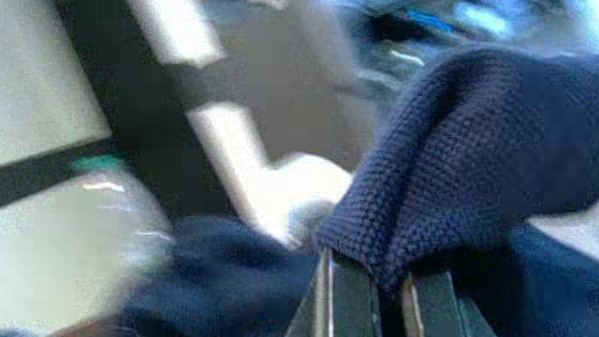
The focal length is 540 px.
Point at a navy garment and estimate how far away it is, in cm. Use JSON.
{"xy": [505, 136], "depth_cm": 9.0}
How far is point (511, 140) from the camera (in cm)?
9.1
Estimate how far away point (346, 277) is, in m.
0.081
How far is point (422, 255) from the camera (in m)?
0.082
